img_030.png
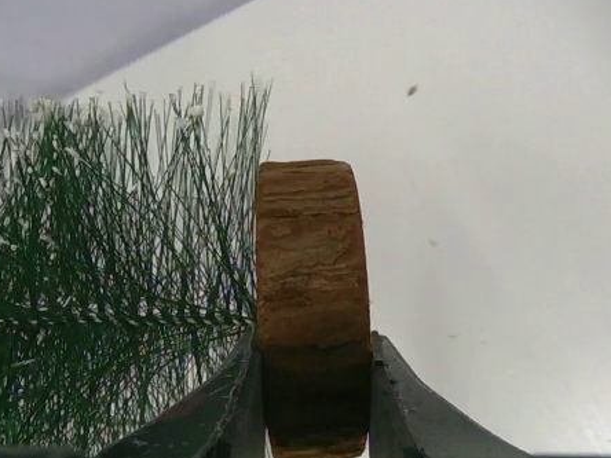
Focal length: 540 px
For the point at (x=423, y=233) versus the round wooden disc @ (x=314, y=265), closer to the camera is the round wooden disc @ (x=314, y=265).
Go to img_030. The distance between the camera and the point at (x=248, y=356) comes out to 0.121 m.
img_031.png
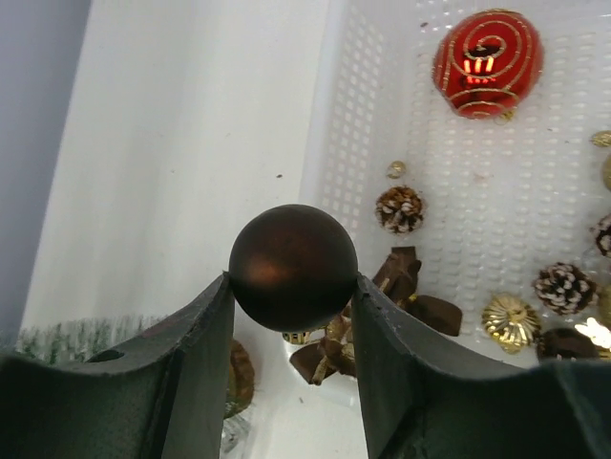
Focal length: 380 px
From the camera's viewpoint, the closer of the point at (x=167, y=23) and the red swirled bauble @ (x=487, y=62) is the red swirled bauble @ (x=487, y=62).
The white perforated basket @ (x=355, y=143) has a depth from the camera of 0.313 m.
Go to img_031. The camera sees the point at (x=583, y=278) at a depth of 0.254 m.
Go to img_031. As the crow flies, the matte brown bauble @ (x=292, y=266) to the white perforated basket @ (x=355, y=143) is 0.214 m.
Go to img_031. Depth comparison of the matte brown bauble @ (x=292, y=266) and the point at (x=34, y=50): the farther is the point at (x=34, y=50).
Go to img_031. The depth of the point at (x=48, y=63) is 0.664 m.
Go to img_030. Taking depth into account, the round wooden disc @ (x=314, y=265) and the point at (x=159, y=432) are 0.057 m apart.
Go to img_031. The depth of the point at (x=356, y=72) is 0.307 m.
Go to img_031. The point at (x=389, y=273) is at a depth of 0.314 m.
